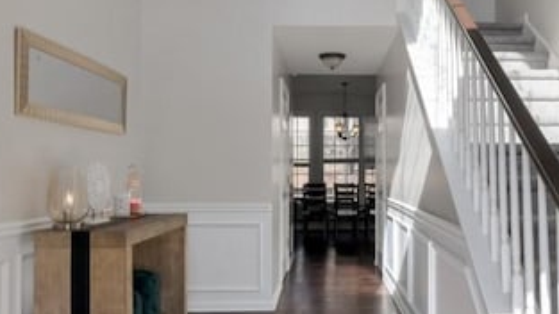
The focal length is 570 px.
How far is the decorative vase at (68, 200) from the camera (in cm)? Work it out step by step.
Edge pixels: (67, 166), (67, 228)
Real size ≈ 31.4 cm
Size in the image = 228 − 166 = 62 px
Distance = focal length × real size / size in the image = 570 × 31.4 / 62 = 288.7 cm
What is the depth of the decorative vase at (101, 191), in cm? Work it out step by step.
Edge pixels: (98, 161), (101, 222)
Real size ≈ 34.1 cm
Size in the image = √((101 − 98)² + (222 − 161)²) = 61 px
Distance = focal length × real size / size in the image = 570 × 34.1 / 61 = 318.6 cm
